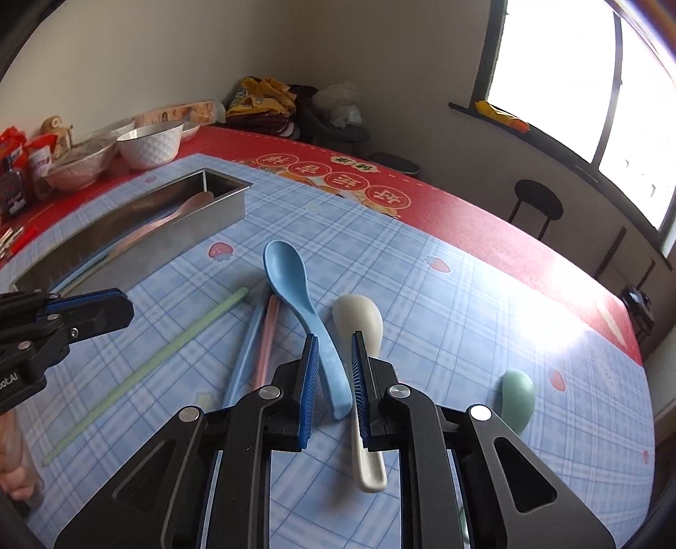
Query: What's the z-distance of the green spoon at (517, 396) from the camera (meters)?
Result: Estimated at 0.140 m.
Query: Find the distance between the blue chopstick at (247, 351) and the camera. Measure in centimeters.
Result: Its depth is about 15.7 cm.
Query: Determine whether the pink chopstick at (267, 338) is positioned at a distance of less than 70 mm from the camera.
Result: No.
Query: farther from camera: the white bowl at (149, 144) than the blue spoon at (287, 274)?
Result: Yes.
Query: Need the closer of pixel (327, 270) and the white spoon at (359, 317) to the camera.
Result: The white spoon at (359, 317) is closer to the camera.
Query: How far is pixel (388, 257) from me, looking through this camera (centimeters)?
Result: 25.9 cm from the camera.
